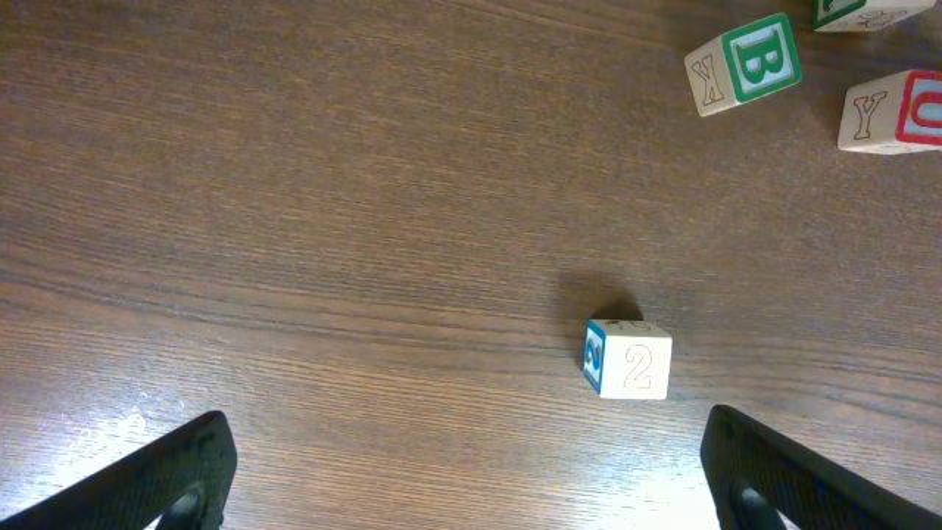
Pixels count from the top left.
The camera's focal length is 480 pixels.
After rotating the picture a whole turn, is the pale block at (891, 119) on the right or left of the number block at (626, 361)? right
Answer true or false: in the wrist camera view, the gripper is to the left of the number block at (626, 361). true
